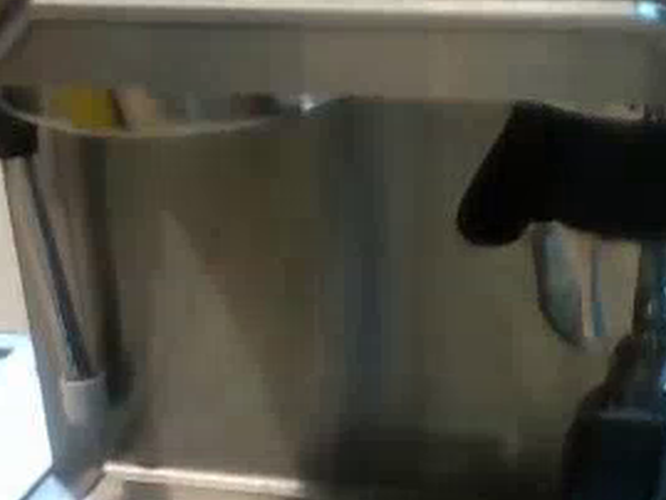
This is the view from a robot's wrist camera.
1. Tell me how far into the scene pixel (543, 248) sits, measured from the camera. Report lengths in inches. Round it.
12 inches
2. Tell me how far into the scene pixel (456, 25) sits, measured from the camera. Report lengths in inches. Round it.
9 inches
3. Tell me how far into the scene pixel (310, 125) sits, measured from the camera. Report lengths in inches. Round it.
16 inches
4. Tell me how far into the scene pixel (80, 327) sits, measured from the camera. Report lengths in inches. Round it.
18 inches
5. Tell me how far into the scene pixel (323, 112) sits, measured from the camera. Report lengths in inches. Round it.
15 inches
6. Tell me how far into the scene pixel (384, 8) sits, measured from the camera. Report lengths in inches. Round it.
10 inches
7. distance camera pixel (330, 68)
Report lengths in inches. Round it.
10 inches
